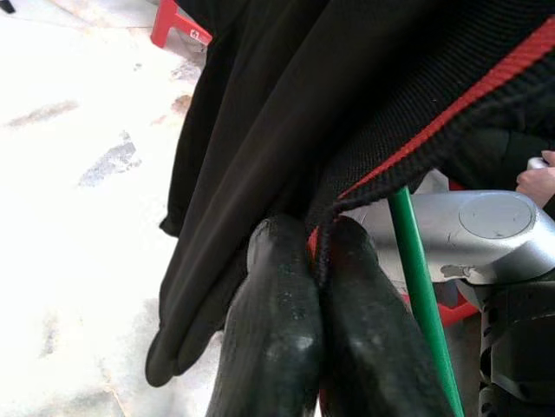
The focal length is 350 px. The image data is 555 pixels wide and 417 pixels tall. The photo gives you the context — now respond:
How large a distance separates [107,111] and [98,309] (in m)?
0.533

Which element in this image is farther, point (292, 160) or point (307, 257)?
point (292, 160)

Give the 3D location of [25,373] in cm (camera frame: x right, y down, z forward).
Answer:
(-45.4, 29.7, 62.3)

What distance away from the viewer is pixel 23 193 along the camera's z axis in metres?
0.766

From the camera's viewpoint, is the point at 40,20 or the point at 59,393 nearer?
the point at 59,393

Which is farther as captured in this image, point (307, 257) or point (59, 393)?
point (59, 393)

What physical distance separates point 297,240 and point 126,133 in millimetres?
979

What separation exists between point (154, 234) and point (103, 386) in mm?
331

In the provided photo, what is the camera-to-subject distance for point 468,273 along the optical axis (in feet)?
0.950

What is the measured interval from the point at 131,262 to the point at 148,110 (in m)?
0.459

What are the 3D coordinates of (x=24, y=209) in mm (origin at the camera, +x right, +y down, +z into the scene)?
(-550, 3, 750)

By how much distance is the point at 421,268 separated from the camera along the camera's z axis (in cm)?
9.6

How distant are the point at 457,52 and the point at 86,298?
81.3cm

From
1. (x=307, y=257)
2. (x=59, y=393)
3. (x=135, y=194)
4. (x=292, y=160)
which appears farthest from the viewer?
(x=135, y=194)

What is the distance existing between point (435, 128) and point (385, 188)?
0.014 meters

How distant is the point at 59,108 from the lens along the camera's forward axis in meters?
0.893

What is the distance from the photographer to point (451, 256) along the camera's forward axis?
0.955ft

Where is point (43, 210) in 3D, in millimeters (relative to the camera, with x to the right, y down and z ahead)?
(-518, 5, 763)

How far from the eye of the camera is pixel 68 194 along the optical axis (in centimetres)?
80.1

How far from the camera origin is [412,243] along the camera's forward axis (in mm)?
99

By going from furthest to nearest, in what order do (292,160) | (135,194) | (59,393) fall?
1. (135,194)
2. (59,393)
3. (292,160)

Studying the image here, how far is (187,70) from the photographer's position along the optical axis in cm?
113.9

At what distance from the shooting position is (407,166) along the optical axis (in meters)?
0.061
